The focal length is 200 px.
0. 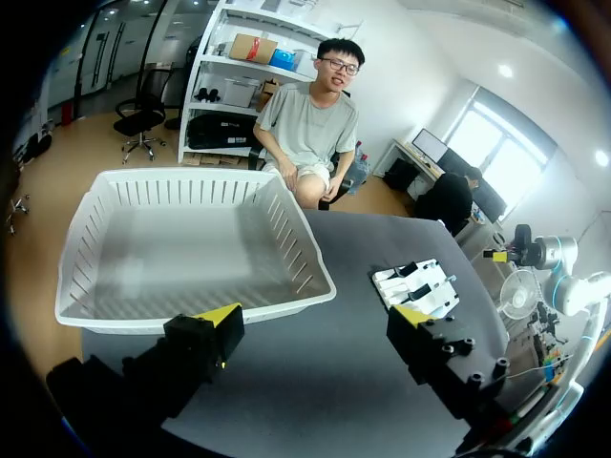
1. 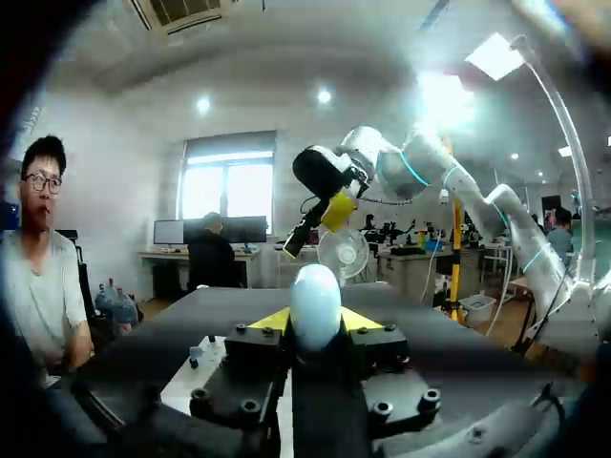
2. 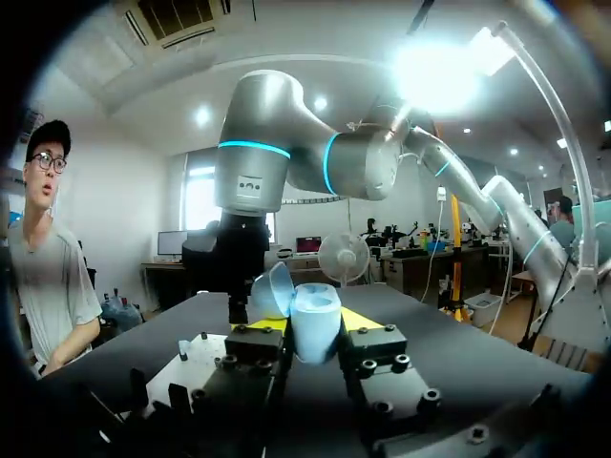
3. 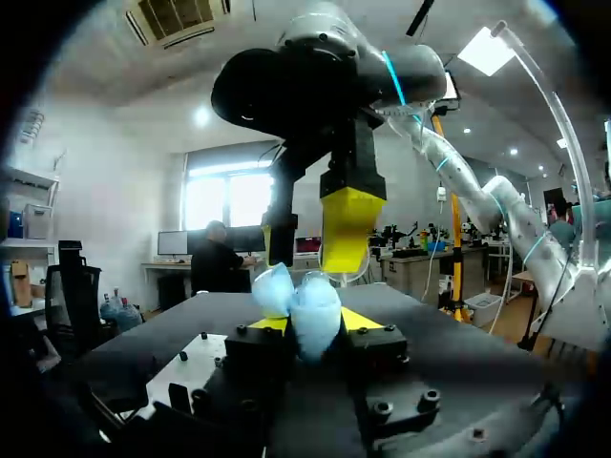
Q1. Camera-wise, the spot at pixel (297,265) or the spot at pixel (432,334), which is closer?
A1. the spot at pixel (432,334)

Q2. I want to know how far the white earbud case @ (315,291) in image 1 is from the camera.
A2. approximately 101mm

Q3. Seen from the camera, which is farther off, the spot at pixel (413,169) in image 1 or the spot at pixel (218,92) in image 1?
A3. the spot at pixel (218,92) in image 1

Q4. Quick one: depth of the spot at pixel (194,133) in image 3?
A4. approximately 2188mm

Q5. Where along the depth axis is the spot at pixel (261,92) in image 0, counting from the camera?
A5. approximately 1278mm

